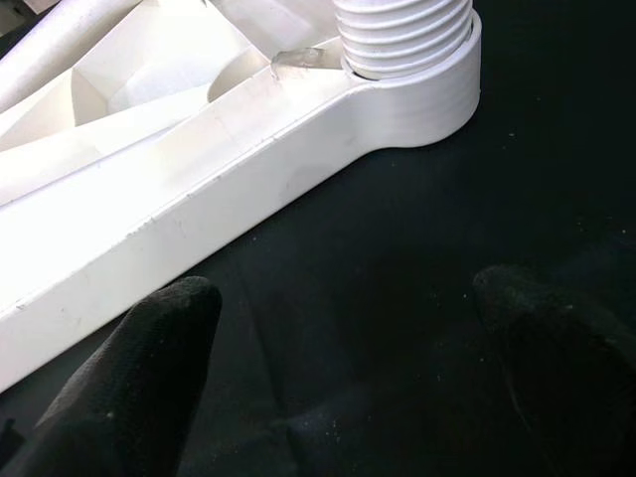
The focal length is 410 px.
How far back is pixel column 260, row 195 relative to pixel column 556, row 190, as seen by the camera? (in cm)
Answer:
2.6 cm
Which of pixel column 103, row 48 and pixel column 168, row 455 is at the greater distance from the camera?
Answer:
pixel column 103, row 48
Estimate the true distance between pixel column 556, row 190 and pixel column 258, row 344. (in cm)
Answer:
13.3 cm
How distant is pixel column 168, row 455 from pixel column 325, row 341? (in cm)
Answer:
9.4 cm
